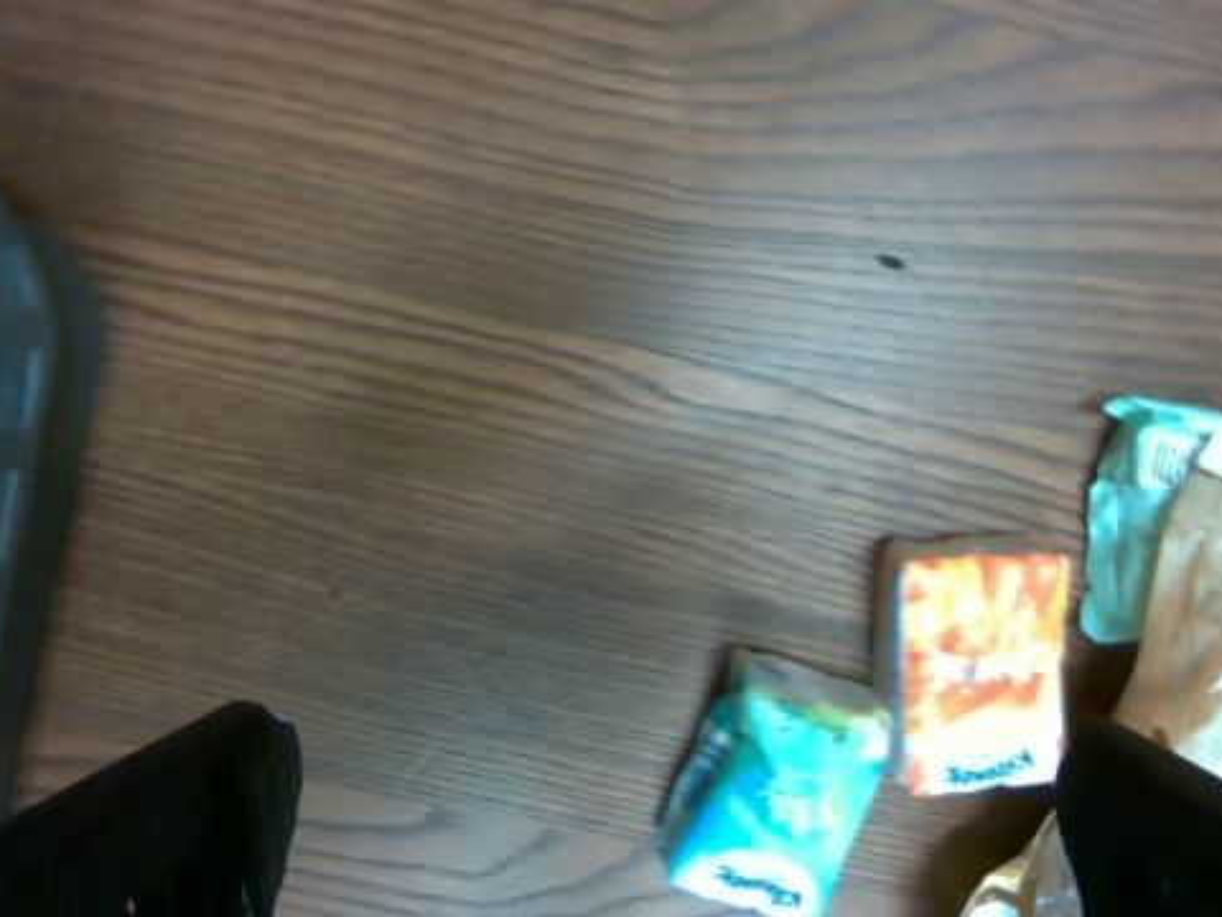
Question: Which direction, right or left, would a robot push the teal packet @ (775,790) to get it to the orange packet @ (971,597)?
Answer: Right.

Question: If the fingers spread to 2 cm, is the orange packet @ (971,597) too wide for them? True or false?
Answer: True.

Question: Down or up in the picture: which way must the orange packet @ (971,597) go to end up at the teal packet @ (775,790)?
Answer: Down.

